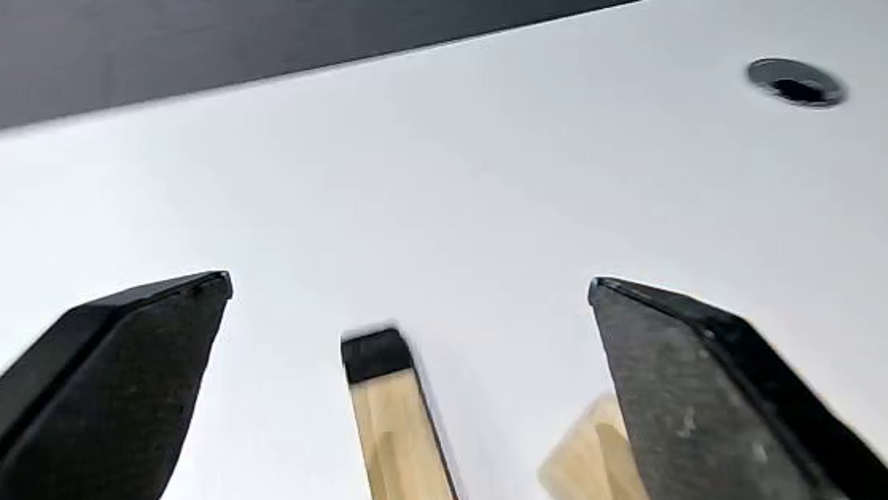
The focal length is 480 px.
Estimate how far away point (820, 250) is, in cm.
22.7
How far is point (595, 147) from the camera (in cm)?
28.2
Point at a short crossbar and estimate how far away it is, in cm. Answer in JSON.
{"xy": [408, 481], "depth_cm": 15.2}
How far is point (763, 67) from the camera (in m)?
0.336
